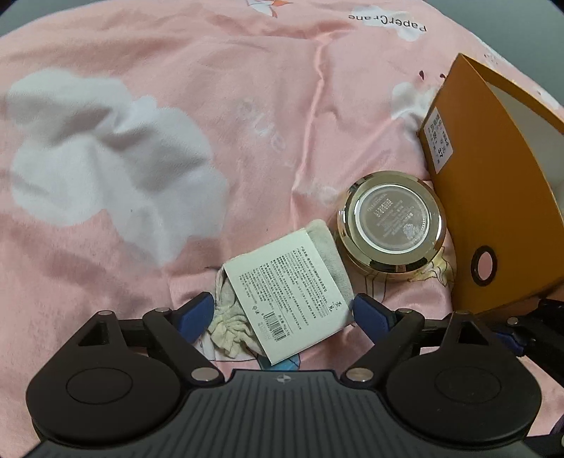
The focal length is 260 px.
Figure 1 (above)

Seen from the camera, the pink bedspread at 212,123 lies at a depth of 15 cm.
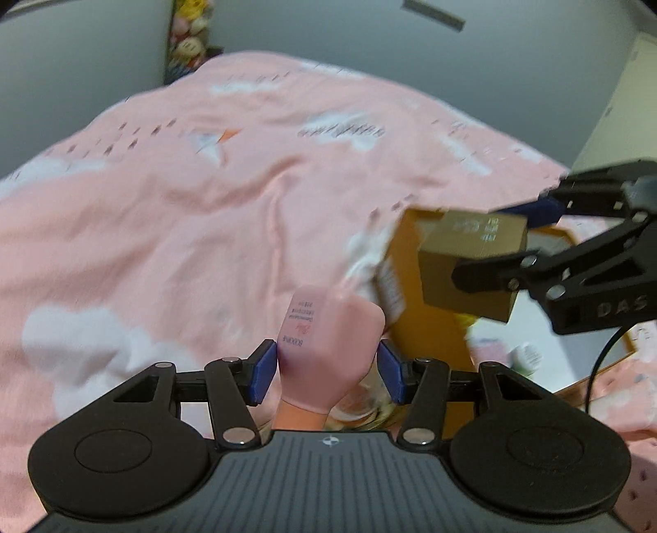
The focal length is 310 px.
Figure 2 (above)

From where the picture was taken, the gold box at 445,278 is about 16 cm away.
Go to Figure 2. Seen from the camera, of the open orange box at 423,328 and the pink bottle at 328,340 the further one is the open orange box.
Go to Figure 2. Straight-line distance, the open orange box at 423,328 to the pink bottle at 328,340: 16 cm.
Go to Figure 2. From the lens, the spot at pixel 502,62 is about 148 cm away.
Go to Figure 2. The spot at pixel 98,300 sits 17 cm from the camera.
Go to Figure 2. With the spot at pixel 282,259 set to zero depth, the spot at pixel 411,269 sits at -5 cm.
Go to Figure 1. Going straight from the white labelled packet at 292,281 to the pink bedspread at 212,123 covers 11 cm.
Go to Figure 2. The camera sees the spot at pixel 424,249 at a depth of 16 cm.
